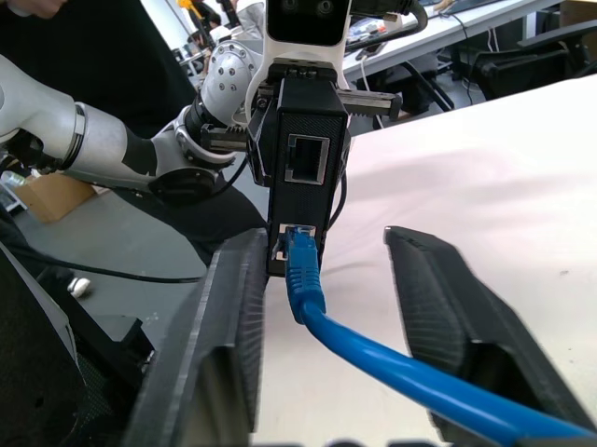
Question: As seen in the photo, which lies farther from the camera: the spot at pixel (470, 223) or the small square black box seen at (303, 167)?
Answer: the spot at pixel (470, 223)

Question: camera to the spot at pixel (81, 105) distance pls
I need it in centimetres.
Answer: 32.9 centimetres

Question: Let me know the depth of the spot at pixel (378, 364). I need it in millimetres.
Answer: 62 millimetres

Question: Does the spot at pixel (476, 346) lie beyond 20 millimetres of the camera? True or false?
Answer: true

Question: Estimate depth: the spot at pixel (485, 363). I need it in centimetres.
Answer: 6.2 centimetres

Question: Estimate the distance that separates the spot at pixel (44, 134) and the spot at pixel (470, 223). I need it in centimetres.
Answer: 37.1 centimetres

